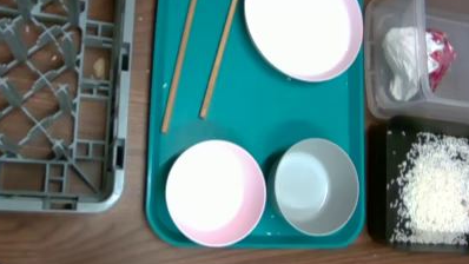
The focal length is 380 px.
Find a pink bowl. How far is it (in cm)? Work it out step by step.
Location: (216, 192)
Endpoints: (215, 140), (215, 245)
Apparent span = 245 - 140 = 105 px
Actual span ≈ 12.0 cm
Distance = focal length · actual span / apparent span = 380 · 12.0 / 105 = 43.4 cm
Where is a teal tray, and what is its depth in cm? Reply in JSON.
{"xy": [273, 110], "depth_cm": 52.0}
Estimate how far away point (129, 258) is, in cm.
45.1
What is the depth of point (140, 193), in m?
0.462
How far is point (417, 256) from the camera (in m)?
0.563
